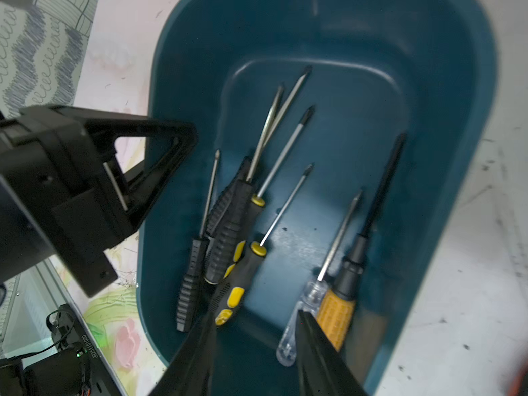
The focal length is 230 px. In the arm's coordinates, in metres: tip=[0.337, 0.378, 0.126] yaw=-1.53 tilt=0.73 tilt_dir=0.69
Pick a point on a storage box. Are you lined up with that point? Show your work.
Storage box: at (456, 175)
Where the gripper would land, going straight down: (308, 280)
Error right in the picture ≈ 0.074 m
Error up in the picture ≈ 0.059 m
Picture right, in the arm's axes = (cos(yaw), sin(yaw)) = (cos(-1.53), sin(-1.53)) = (0.041, -0.999)
Picture up, in the arm's axes = (-sin(yaw), cos(yaw)) = (0.999, 0.041)
Move = error right · picture right + error up · picture up = 0.074 · (0.041, -0.999) + 0.059 · (0.999, 0.041) = (0.062, -0.072) m
New position = tip + move = (0.337, 0.378) + (0.062, -0.072) = (0.399, 0.306) m
Length of the move = √(0.062² + (-0.072)²) = 0.095 m
Lined up (within 0.02 m)? 0.095 ≥ 0.02, so no
